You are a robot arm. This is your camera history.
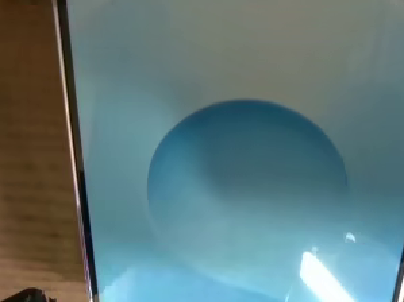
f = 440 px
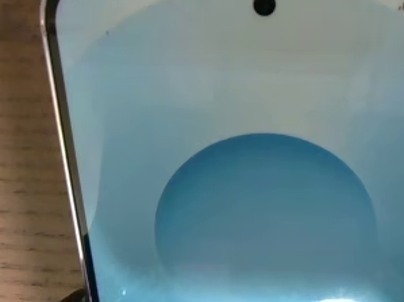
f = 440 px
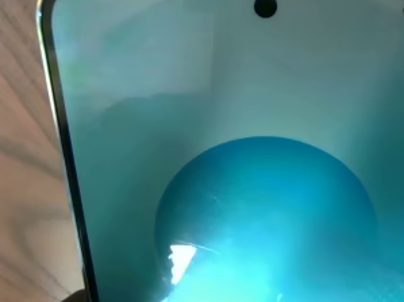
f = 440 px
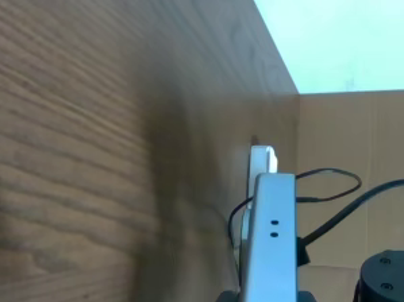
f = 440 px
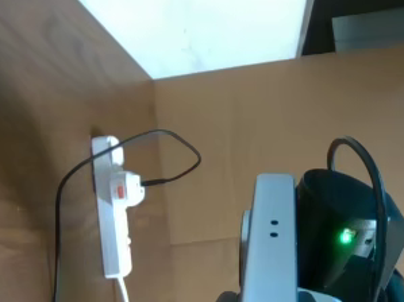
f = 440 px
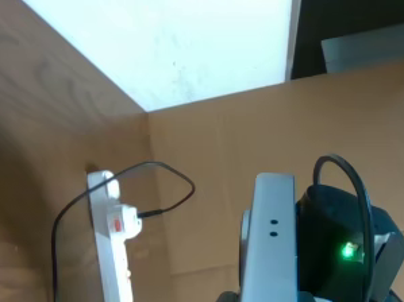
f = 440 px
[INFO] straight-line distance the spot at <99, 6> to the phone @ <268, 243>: 60 centimetres
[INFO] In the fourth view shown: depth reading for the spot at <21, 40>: 23 centimetres
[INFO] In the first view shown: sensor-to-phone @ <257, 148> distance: 8 centimetres
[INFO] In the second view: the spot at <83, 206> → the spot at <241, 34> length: 4 centimetres
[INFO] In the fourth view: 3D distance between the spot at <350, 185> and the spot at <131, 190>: 75 centimetres
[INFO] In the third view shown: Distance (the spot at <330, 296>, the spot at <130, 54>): 6 centimetres
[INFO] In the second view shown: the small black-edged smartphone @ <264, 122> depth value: 7 centimetres
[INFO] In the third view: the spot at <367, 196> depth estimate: 7 centimetres
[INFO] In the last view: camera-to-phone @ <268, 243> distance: 9 centimetres
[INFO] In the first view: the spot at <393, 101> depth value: 8 centimetres
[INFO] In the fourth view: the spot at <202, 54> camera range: 46 centimetres
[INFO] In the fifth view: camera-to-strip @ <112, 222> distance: 66 centimetres
